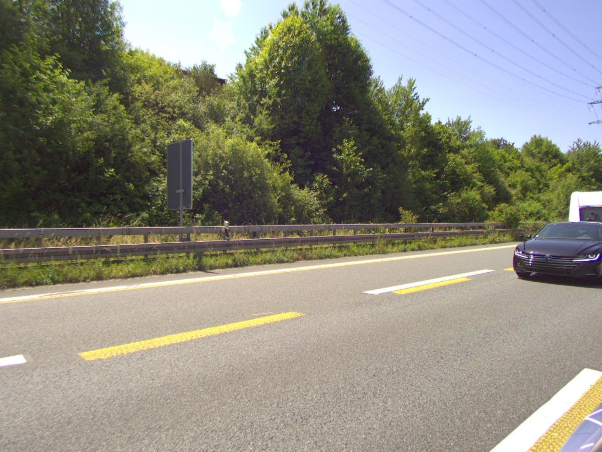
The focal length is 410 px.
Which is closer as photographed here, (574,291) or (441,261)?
(574,291)

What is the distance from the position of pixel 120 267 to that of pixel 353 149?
19485mm

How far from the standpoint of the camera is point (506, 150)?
5251cm

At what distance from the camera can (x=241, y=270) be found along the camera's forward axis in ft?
37.5

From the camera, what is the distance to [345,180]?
2300cm

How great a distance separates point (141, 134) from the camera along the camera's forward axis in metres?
17.5

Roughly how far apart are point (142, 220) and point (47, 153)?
147 inches

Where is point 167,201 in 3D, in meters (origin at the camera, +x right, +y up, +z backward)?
(-4.23, 0.76, -12.66)

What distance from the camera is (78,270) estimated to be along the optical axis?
30.0 feet

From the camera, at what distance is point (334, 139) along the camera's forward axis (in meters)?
26.6

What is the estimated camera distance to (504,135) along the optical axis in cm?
5469

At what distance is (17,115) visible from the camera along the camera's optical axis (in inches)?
557

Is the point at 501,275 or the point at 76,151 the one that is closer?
the point at 501,275

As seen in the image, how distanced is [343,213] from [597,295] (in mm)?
14311

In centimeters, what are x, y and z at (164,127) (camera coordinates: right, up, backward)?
(-638, 444, -1864)

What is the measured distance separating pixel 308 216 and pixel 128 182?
331 inches

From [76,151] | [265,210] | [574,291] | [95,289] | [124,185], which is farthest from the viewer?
[265,210]

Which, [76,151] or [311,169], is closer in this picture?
[76,151]

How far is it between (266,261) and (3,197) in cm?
818

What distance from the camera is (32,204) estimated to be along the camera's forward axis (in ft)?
41.3

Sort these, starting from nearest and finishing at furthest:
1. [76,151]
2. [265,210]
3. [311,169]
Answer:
1. [76,151]
2. [265,210]
3. [311,169]

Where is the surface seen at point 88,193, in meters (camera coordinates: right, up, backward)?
(-7.90, 1.14, -14.64)

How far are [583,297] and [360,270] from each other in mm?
5030
